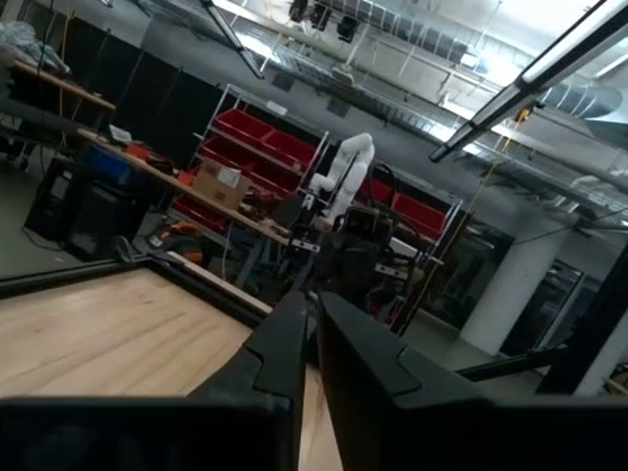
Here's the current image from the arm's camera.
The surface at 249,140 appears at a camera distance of 12.0ft.
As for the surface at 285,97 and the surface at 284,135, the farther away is the surface at 285,97.
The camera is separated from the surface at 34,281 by 1.6ft.
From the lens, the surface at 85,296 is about 1.8ft away.
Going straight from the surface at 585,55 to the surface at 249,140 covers 7.8ft.
